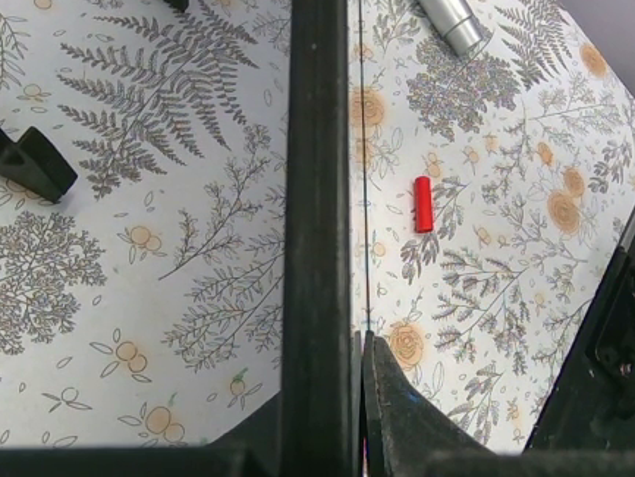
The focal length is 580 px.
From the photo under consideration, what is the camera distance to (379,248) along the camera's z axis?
377 mm

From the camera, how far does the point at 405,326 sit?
1.197ft

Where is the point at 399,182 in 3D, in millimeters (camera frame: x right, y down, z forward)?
(58, -39, 407)

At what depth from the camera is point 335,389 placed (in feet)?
0.205

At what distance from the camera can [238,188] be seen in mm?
344

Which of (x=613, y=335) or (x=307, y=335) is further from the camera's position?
(x=613, y=335)

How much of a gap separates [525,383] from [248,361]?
0.688ft

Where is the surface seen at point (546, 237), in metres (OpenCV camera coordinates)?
(0.189, -0.001, 0.463)

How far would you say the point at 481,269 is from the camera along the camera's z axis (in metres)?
0.415

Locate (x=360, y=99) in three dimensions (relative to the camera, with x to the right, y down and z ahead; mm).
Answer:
(31, -99, 416)

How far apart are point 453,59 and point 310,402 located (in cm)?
46.9

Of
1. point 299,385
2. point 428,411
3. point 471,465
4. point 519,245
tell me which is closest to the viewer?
point 471,465

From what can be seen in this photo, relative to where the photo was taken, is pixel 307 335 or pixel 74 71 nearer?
pixel 307 335

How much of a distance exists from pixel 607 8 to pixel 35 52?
0.595 m

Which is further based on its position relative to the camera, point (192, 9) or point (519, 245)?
point (519, 245)

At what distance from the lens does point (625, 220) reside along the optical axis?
53.0 cm

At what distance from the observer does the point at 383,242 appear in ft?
1.247

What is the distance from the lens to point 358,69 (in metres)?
0.426

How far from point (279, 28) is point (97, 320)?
233 mm

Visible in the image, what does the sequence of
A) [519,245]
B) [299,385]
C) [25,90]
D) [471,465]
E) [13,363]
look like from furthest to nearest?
[519,245]
[25,90]
[13,363]
[299,385]
[471,465]

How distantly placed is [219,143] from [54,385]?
161 mm

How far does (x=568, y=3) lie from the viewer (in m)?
0.659

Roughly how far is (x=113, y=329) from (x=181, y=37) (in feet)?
0.603
